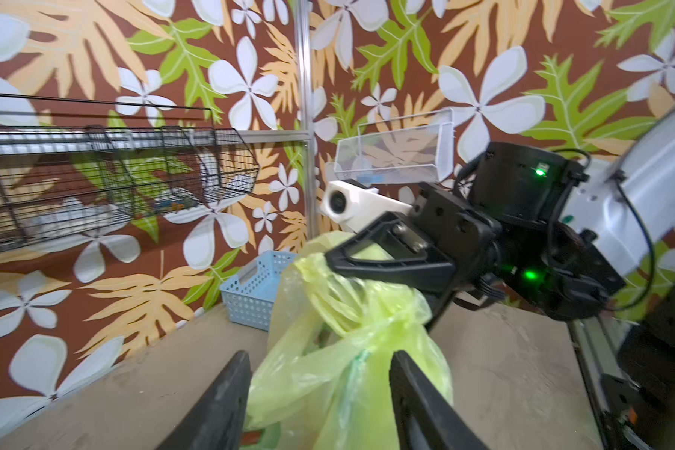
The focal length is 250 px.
What's the distance from the claw tips to the plastic bag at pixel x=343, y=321, in mm?
50 millimeters
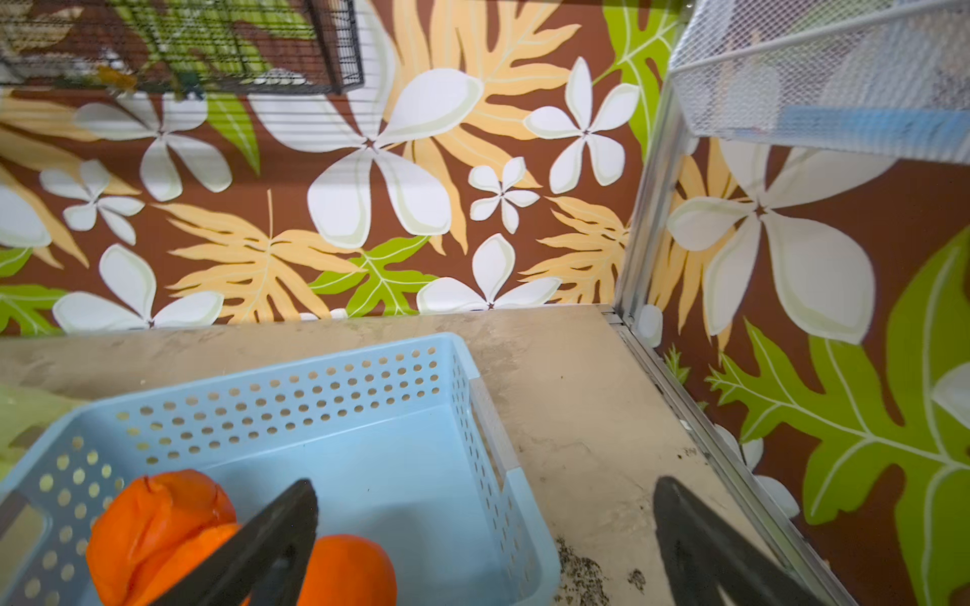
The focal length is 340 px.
What's the distance from the claw tips to the light-blue basket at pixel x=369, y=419, in mm?
272 millimeters
